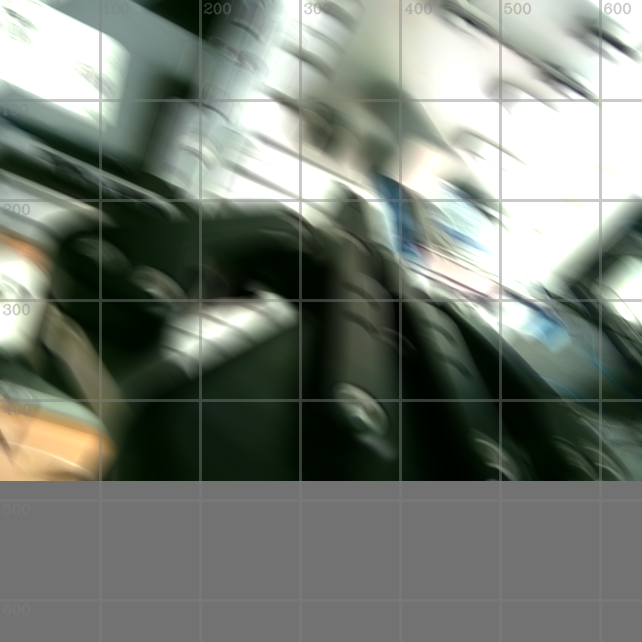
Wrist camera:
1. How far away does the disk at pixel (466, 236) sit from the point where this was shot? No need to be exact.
About 276 mm
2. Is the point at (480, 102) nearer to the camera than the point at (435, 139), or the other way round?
The point at (435, 139)
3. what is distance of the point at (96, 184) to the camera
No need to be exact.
About 204 mm
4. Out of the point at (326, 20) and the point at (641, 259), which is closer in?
The point at (326, 20)
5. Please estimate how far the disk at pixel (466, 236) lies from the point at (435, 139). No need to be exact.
About 88 mm
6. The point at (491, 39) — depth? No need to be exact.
About 304 mm
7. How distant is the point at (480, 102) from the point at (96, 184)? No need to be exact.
About 291 mm
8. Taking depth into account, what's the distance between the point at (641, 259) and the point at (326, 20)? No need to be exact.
About 1310 mm
